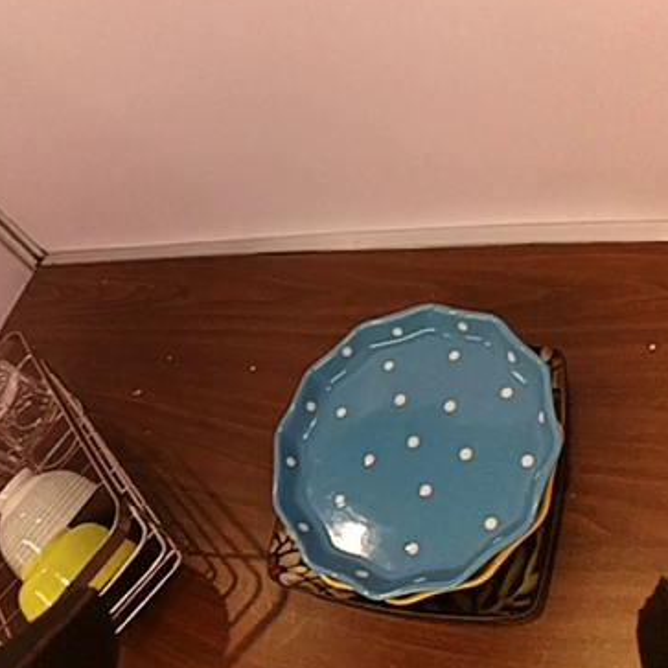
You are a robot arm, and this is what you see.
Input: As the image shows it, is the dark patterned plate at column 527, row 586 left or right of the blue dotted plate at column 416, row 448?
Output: right
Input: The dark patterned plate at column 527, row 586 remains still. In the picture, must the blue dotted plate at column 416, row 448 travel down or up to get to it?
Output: down
